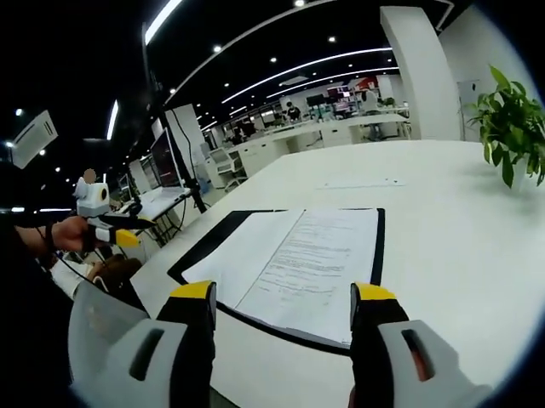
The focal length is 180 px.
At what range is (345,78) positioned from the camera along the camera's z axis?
5.086 metres

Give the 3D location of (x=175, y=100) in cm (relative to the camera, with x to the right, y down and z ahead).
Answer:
(-280.3, -291.1, 364.7)

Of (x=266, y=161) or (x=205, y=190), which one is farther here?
(x=205, y=190)

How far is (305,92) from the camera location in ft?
17.281

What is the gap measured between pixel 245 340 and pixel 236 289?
10.0 cm

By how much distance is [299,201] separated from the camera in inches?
21.21

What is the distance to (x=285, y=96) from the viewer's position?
527.7 cm

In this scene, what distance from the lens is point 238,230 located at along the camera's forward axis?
49.5 cm

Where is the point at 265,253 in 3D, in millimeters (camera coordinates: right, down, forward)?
(-29, 94, 360)

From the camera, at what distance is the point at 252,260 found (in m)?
0.353

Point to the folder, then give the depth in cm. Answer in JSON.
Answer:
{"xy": [213, 238], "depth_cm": 50.1}

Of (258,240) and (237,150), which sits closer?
(258,240)

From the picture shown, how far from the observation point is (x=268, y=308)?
23.5cm

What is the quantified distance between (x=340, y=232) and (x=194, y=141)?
15.642 feet

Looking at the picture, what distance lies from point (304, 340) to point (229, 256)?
26.3cm

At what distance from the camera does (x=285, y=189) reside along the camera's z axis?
654mm

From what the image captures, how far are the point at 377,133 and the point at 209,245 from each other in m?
4.820

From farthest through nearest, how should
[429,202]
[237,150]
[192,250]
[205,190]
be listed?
[205,190] > [237,150] > [192,250] > [429,202]
